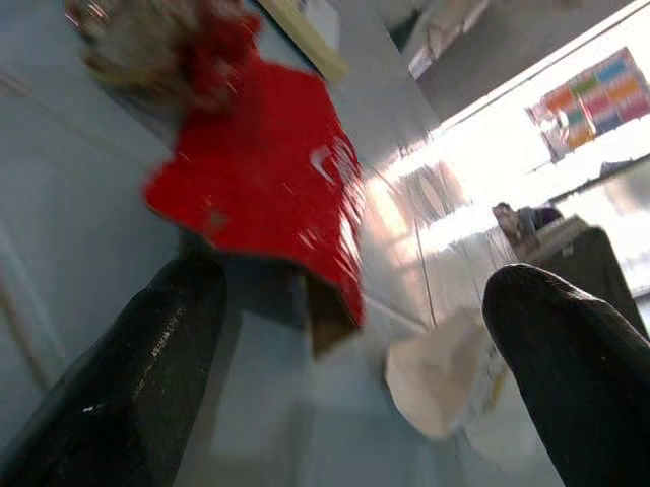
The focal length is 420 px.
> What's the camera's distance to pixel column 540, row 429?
Approximately 8.1 centimetres.
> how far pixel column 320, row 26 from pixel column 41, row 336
Approximately 29.6 centimetres.
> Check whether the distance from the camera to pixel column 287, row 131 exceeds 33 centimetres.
No.
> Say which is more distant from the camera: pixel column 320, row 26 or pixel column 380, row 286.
Pixel column 320, row 26.
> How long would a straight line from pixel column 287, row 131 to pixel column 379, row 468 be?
Approximately 11.7 centimetres.
